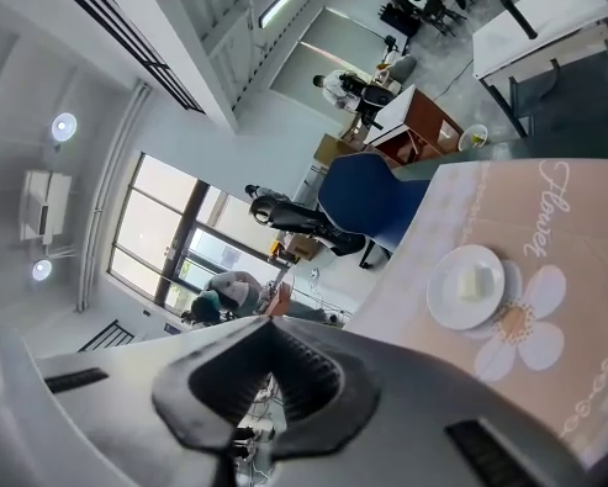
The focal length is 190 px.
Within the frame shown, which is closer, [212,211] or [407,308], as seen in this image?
[407,308]

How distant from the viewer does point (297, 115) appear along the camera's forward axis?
124.98 inches

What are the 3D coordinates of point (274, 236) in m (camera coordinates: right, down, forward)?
(-0.629, -0.152, 3.948)

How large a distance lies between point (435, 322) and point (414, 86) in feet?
5.391

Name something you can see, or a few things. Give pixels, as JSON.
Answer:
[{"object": "plate", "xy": [468, 286]}]

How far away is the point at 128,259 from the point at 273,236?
12.316 feet

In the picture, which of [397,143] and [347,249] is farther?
[397,143]

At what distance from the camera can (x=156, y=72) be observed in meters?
1.489

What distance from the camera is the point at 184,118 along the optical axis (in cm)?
276.9

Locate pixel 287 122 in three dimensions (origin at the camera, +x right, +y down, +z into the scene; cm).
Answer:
(-25.9, -235.3, 317.9)

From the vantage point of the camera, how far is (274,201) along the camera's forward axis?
109.6cm

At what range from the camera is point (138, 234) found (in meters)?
3.434

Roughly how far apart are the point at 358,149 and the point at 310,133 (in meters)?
0.986

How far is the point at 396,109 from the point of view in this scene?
121.2cm

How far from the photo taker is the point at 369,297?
1.680ft

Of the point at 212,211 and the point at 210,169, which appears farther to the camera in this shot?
the point at 212,211

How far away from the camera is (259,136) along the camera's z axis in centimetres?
315.6

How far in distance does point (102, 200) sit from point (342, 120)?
5480mm
